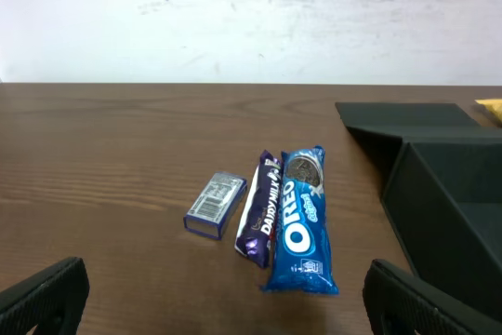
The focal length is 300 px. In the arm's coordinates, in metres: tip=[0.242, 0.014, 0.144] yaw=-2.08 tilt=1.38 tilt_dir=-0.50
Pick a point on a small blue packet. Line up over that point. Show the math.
Small blue packet: at (302, 270)
Going straight down, the gripper lands: below the picture
Gap right in the picture ≈ 0.059 m
Gap up in the picture ≈ 0.083 m
Picture right, in the arm's axes = (cos(yaw), sin(yaw)) = (cos(-2.08), sin(-2.08)) = (-0.487, -0.873)
Picture up, in the arm's axes = (-sin(yaw), cos(yaw)) = (0.873, -0.487)
Move = gap right * picture right + gap up * picture up = 0.059 * (-0.487, -0.873) + 0.083 * (0.873, -0.487) = (0.044, -0.092) m
Target = tip + move = (0.242, 0.014) + (0.044, -0.092) = (0.286, -0.078) m
Length of the move = sqrt(0.044^2 + (-0.092)^2) = 0.102 m
Lined up before moving (within 0.02 m)? 0.102 >= 0.02, so no
